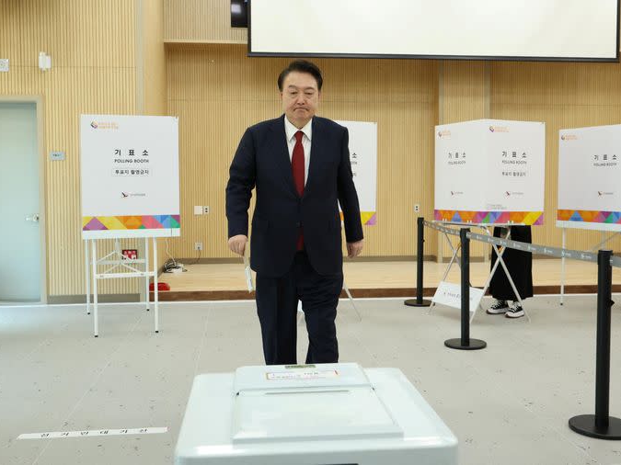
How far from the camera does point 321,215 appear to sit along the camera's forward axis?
228 cm

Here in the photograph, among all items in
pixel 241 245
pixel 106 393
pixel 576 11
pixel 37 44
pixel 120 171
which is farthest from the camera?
pixel 576 11

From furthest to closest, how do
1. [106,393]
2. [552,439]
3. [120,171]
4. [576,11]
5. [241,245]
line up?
[576,11], [120,171], [106,393], [552,439], [241,245]

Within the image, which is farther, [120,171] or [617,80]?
[617,80]

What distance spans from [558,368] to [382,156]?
5311 mm

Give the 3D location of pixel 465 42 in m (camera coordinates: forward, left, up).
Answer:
(7.83, -1.96, 2.40)

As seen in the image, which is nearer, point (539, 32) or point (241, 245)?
point (241, 245)

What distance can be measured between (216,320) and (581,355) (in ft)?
9.00

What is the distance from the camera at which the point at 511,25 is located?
7.87 m

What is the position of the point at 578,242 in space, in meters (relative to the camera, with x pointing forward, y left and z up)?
(8.89, -3.84, -0.14)

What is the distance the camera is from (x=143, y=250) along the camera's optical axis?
19.5 feet

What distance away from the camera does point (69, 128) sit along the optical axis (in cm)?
572

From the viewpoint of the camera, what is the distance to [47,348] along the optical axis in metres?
4.16

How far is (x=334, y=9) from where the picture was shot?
301 inches

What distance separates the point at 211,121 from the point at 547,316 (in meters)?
5.08

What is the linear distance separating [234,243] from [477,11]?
6708mm

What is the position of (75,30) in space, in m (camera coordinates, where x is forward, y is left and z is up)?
(5.72, 2.19, 1.88)

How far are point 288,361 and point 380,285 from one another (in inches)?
160

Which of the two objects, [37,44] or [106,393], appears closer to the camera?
[106,393]

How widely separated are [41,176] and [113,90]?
104cm

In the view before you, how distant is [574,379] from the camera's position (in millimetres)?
3456

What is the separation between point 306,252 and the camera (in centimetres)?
227

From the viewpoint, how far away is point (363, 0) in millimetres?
7707
